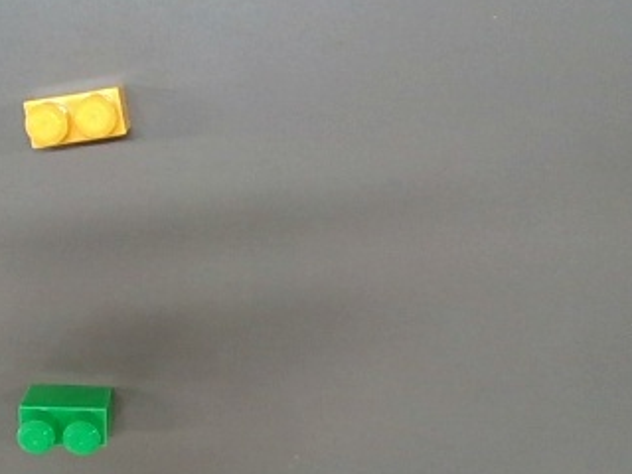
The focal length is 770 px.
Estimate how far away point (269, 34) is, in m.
0.518
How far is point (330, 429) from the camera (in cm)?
59.2
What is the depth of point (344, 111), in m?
0.533
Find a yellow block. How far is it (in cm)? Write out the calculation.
Position in the image: (93, 115)
Edge pixels: (25, 126), (125, 110)
Size in pixels = √((125 − 25)² + (126 − 110)²) = 101 px
Actual size ≈ 6.4 cm
Distance = focal length × actual size / size in pixels = 770 × 6.4 / 101 = 48.8 cm
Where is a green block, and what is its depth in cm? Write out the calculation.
Position in the image: (66, 415)
Edge pixels: (18, 420), (111, 420)
Size in pixels = 111 − 18 = 93 px
Actual size ≈ 6.4 cm
Distance = focal length × actual size / size in pixels = 770 × 6.4 / 93 = 53.0 cm
